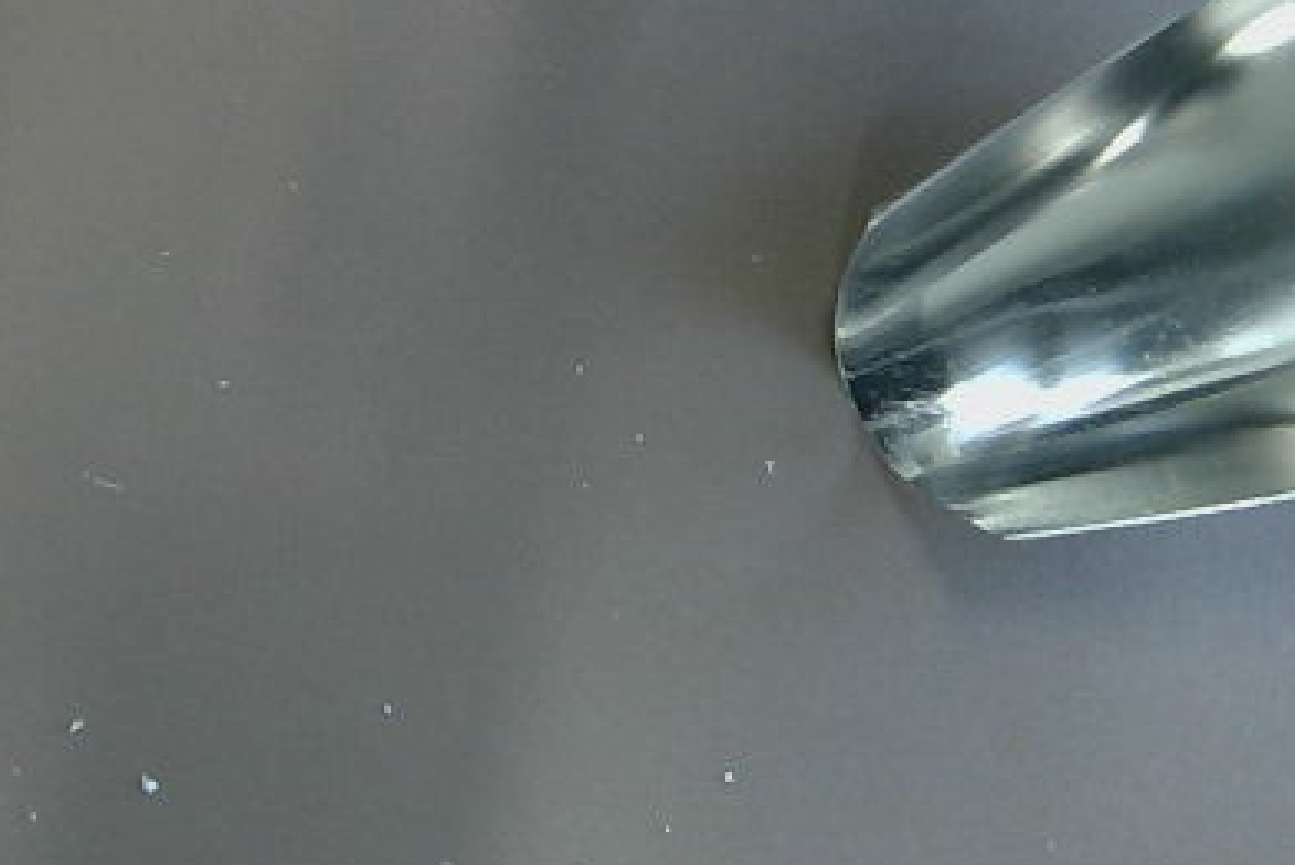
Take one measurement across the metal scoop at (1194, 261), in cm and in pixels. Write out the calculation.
True span ≈ 9.5 cm
Edge pixels: (1157, 32), (1236, 510)
Span in the image = √((1236 - 1157)² + (510 - 32)²) = 484 px
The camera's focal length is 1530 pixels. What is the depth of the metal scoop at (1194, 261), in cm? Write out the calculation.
Depth = focal length · true span / span in the image = 1530 · 9.5 / 484 = 30.0 cm
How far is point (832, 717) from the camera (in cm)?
31.3
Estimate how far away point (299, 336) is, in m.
0.325
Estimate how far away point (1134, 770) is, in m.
0.309
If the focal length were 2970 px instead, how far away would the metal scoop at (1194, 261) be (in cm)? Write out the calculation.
Depth = focal length · true span / span in the image = 2970 · 9.5 / 484 = 58.3 cm
